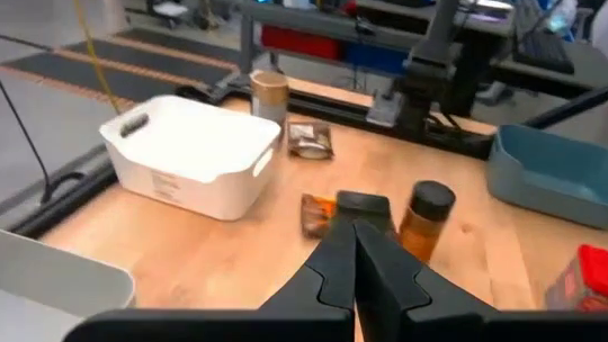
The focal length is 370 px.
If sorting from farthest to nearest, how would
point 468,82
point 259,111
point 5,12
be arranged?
1. point 5,12
2. point 468,82
3. point 259,111

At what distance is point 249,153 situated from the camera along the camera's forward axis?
0.532 meters

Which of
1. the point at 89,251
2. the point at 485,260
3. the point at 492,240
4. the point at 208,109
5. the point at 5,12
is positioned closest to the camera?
the point at 89,251

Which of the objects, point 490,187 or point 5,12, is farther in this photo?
point 5,12

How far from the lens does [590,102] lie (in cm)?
58.4

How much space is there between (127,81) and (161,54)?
0.663 metres

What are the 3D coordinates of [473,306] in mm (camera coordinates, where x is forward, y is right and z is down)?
(58, 28, 22)

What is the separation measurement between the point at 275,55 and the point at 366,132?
2673 mm

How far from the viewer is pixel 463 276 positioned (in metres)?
0.420

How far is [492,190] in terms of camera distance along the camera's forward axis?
565 mm

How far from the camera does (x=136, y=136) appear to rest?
0.506 meters

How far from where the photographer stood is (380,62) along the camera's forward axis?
251.2 centimetres

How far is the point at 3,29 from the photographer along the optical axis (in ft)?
10.939

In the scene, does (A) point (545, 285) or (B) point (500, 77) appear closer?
(A) point (545, 285)

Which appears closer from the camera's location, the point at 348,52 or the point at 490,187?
the point at 490,187

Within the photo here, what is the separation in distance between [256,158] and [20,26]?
13.771ft

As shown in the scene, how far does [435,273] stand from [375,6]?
4.040ft

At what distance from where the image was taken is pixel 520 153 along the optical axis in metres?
0.629

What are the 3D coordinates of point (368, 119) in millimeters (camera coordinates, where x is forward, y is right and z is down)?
(699, 124, -98)

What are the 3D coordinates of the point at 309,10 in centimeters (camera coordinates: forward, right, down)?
(248.4, 3.5, -108.7)

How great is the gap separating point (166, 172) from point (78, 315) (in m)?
0.170

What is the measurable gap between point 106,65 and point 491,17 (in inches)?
113.22

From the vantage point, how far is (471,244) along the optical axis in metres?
0.466
